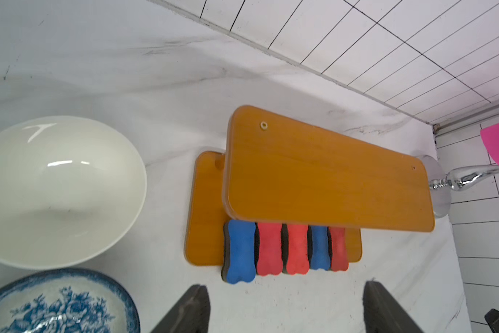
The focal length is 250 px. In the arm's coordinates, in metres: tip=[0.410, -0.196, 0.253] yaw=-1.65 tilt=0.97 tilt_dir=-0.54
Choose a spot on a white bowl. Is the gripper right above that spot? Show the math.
White bowl: at (50, 192)
Spot straight below the gripper: (166, 266)
Gap right in the picture ≈ -0.117 m
Gap up in the picture ≈ 0.066 m
Picture right, in the arm's axes = (cos(yaw), sin(yaw)) = (cos(-1.65), sin(-1.65)) = (-0.079, -0.997)
Picture up, in the arm's axes = (-sin(yaw), cos(yaw)) = (0.997, -0.079)
Move = gap right × picture right + gap up × picture up = -0.117 × (-0.079, -0.997) + 0.066 × (0.997, -0.079) = (0.075, 0.111) m
New position = tip + move = (0.410, -0.196) + (0.075, 0.111) = (0.485, -0.085) m
Distance to move = √(0.075² + 0.111²) = 0.134 m
Lined up (within 0.02 m)? 0.134 ≥ 0.02, so no
